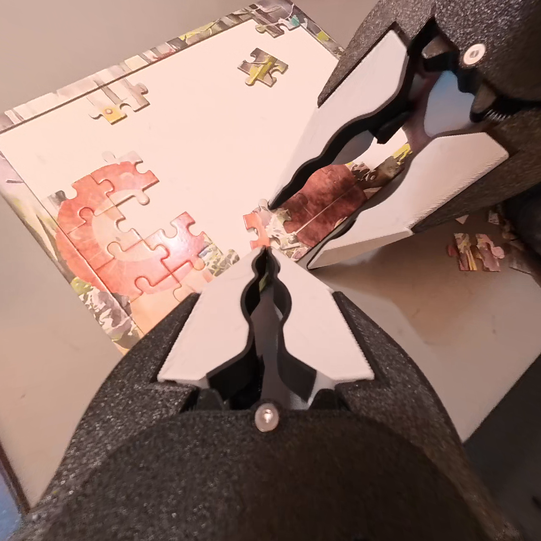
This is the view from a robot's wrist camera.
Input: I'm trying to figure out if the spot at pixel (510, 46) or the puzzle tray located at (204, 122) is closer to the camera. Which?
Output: The spot at pixel (510, 46)
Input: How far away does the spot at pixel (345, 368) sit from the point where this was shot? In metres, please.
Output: 0.07 metres
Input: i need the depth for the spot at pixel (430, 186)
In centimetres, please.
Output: 10 centimetres
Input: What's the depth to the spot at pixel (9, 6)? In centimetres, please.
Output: 19 centimetres
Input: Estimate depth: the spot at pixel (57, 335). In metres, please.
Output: 0.13 metres
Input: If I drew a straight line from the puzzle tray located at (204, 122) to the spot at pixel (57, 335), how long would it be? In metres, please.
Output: 0.18 metres
